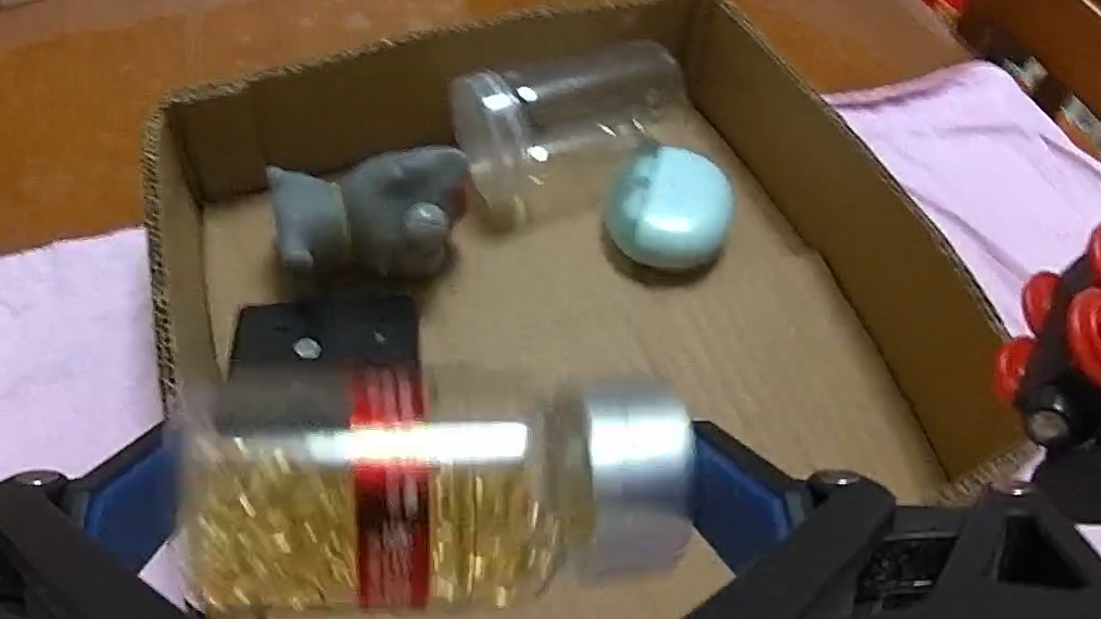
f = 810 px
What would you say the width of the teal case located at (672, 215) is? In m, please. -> 0.050 m
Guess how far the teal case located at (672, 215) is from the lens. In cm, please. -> 30.0 cm
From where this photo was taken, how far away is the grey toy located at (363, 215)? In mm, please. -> 278 mm
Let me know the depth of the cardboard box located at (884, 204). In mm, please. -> 258 mm
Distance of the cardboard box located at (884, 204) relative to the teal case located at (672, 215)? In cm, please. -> 8.2 cm
